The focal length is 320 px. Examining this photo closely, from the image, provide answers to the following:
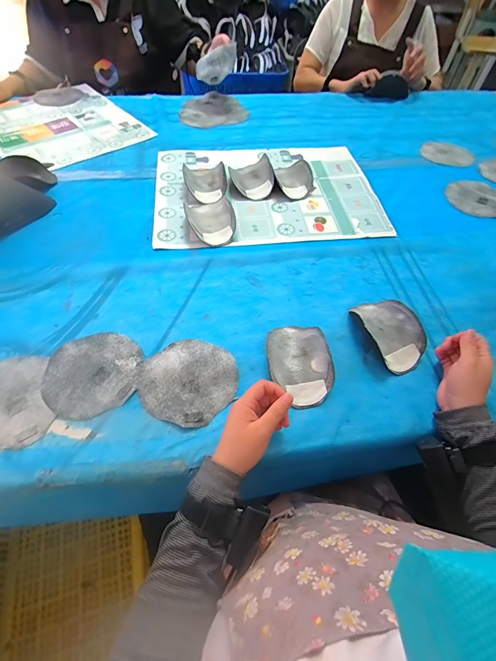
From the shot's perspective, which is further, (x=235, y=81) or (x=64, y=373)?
(x=235, y=81)

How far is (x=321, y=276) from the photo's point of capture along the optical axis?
64.7 cm

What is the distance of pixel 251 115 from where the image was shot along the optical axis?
1044 millimetres

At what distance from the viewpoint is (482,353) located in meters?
0.47

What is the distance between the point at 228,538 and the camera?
1.253 ft

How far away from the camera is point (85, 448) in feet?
1.46

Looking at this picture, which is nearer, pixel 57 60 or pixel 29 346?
pixel 29 346

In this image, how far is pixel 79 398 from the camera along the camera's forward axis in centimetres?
48.3

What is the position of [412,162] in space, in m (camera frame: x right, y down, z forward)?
(0.482, -0.491, 0.943)

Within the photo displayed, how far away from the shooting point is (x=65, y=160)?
849 millimetres

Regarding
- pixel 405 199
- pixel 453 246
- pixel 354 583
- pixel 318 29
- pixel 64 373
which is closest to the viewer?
pixel 354 583

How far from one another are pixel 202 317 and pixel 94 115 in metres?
0.87

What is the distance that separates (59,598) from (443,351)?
48.58 inches

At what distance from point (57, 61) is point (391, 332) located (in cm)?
150.5

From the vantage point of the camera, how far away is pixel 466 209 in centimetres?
82.9

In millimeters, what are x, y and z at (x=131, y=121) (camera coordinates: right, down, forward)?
(-357, -640, 987)

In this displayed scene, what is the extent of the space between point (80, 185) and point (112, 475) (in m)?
0.70

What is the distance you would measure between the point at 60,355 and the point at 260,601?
0.44 metres

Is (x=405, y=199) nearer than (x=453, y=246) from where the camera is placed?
No

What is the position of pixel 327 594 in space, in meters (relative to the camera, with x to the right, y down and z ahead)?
(0.062, 0.206, 0.251)

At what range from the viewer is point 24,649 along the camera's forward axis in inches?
34.59

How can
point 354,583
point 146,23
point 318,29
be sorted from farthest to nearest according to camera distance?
point 318,29 → point 146,23 → point 354,583

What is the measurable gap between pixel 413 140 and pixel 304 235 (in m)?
0.62
